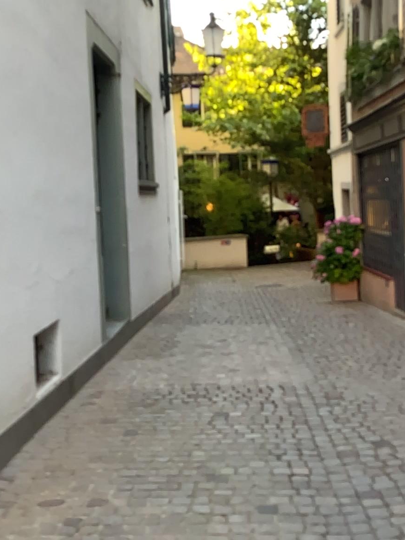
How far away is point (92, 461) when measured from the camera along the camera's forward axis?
153 inches

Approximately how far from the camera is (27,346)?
4.45 metres

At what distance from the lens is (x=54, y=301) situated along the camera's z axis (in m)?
5.04

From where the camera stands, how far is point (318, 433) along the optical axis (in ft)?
14.1

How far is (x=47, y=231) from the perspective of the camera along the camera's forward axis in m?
4.90

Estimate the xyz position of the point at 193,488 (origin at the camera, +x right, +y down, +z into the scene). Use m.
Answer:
(-0.04, 1.00, 3.50)

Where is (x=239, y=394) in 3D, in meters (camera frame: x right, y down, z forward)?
(0.25, 0.85, 5.09)

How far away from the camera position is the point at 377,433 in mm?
4253

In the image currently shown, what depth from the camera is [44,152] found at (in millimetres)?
4864

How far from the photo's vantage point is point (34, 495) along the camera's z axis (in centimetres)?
350

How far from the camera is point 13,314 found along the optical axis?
4176 millimetres
